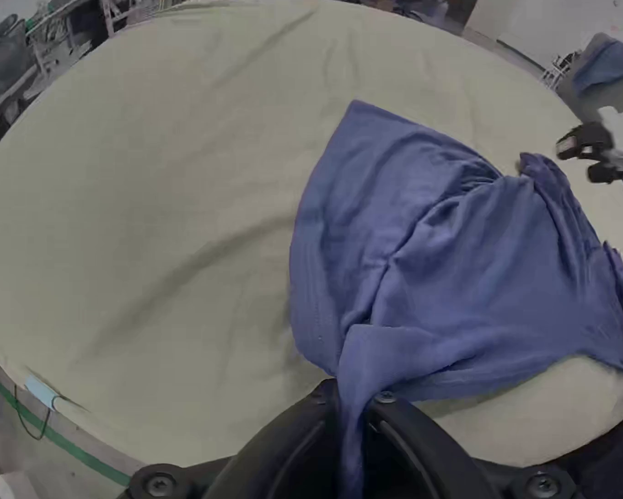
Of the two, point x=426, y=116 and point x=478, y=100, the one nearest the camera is point x=426, y=116.
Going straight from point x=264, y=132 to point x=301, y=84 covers 4.9 inches.
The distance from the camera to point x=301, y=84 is 13.5 inches.
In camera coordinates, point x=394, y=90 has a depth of 14.4 inches.
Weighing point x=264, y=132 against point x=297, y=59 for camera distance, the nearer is point x=264, y=132.
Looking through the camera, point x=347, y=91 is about 13.6 inches away.
